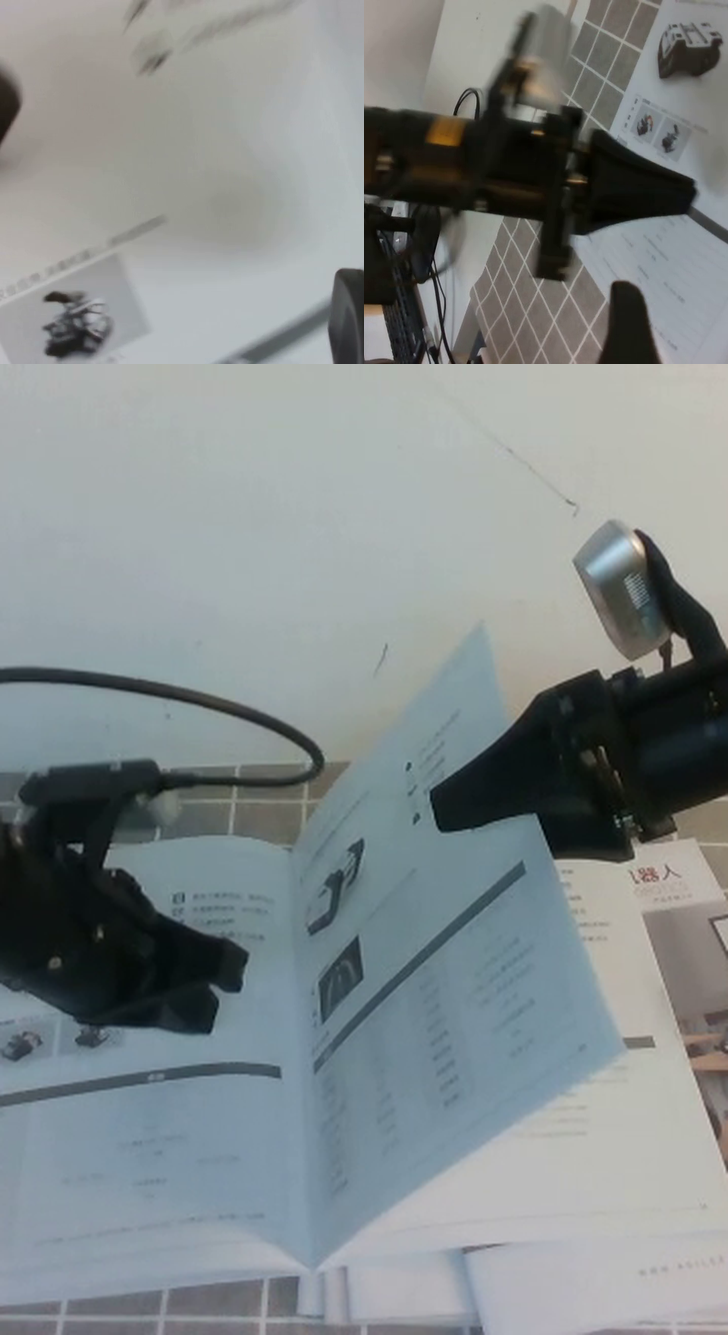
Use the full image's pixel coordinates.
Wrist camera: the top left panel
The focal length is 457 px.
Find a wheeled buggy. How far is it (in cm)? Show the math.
Position in the image: (76, 325)
Opposite edges: (45, 324), (112, 324)
Span in the image = 112 - 45 = 67 px
Physical span ~ 2.2 cm
Distance = focal length * physical span / span in the image = 457 * 2.2 / 67 = 15.0 cm
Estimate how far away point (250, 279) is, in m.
0.18
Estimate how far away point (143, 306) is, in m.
0.16
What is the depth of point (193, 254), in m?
0.17
